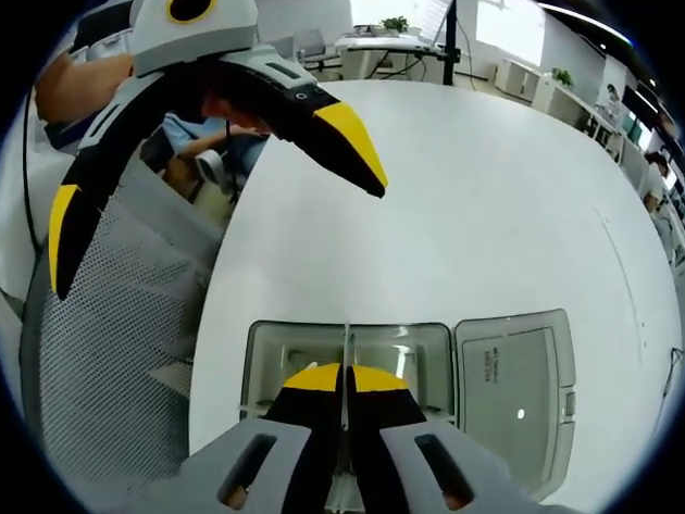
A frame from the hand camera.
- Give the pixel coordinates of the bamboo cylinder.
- I don't see the bamboo cylinder anywhere in the frame.
- depth of the open plastic box at 263,356
Report lengths in cm. Answer in a sentence.
- The camera is 12.7 cm from the open plastic box at 263,356.
- Please identify which of the surface at 229,314 and the surface at 539,213 is nearest the camera. Tell me briefly.
- The surface at 229,314 sits closer.
- how far the surface at 339,71 from the surface at 465,260
Report lengths in cm. Tell me briefly.
- ~402.2 cm
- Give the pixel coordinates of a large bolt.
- I can't tell, because I don't see any large bolt.
- Is the lid more than 30 cm from where the picture was taken? True or false?
- False
